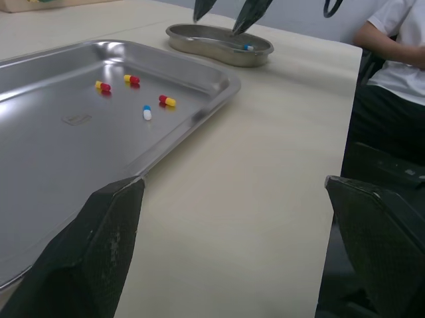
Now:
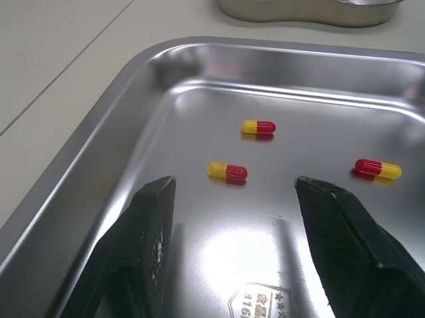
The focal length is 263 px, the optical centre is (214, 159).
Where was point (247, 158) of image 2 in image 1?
[114, 89]
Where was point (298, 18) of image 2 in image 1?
[203, 54]
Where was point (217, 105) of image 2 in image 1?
[121, 72]
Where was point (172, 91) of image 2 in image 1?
[104, 62]
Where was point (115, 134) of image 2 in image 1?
[57, 60]
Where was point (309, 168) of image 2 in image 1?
[138, 98]
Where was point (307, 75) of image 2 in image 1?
[170, 69]
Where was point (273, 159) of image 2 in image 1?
[125, 92]
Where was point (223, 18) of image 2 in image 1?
[166, 46]
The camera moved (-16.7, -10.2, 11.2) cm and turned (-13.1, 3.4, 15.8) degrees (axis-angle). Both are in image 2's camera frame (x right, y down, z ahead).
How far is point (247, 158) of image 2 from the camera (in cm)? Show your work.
Match in image 1: (114, 89)
Lens distortion: small
Corrected for the turn = (114, 89) rotated by (13.1, -3.4, -15.8) degrees = (61, 54)
Shift in x = 61 − 247 = -186 px
Pixels from centre = 61 − 214 = -153 px
Depth = (focal length × move right − pixels from centre × move ahead) ÷ shift = (263 × (-16.7) − (-153) × 11.2) ÷ (-186) = (-4392.1 − (-1713.6)) ÷ (-186) = -2678.5 ÷ (-186) = 14.4 cm
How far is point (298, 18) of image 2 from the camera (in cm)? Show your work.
Match in image 1: (203, 54)
Lens distortion: small
Corrected for the turn = (203, 54) rotated by (13.1, -3.4, -15.8) degrees = (144, -14)
Shift in x = 144 − 298 = -154 px
Pixels from centre = 144 − 214 = -70 px
Depth = (focal length × move right − pixels from centre × move ahead) ÷ shift = (263 × (-16.7) − (-70) × 11.2) ÷ (-154) = (-4392.1 − (-784)) ÷ (-154) = -3608.1 ÷ (-154) = 23.4 cm
